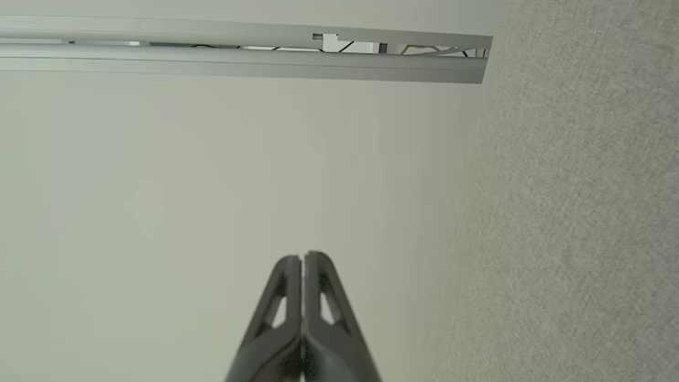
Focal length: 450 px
what's the gap in depth from point (x=572, y=319) to point (x=71, y=340)
No need to be exact. Spell it out.
twenty-three inches
Estimate depth: point (x=574, y=291). No need to be exact. Spell it out.
eight inches
Which is nearer in depth, point (x=560, y=346) or point (x=114, y=234)?
point (x=560, y=346)
